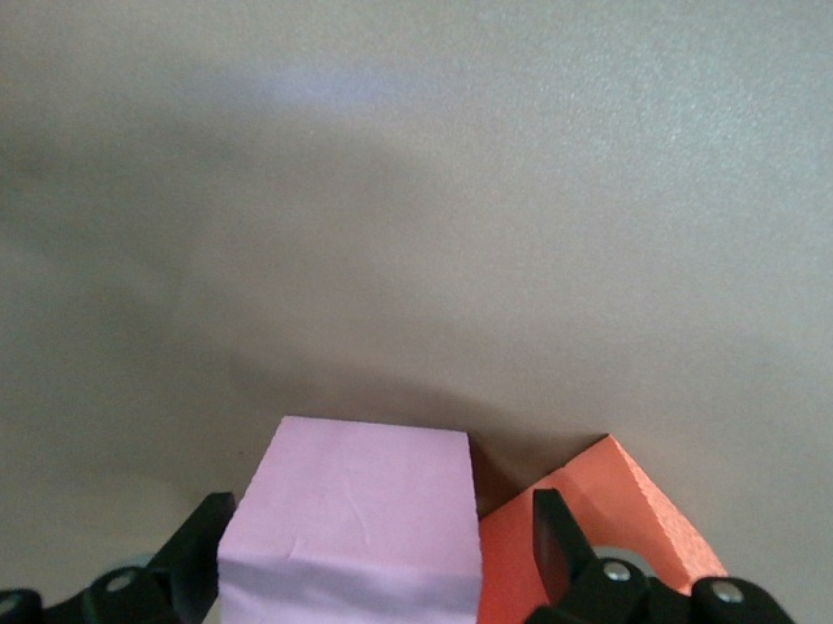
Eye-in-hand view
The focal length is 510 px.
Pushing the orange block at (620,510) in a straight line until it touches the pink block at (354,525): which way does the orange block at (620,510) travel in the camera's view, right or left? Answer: Left.
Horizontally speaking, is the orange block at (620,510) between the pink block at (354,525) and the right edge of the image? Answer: Yes.
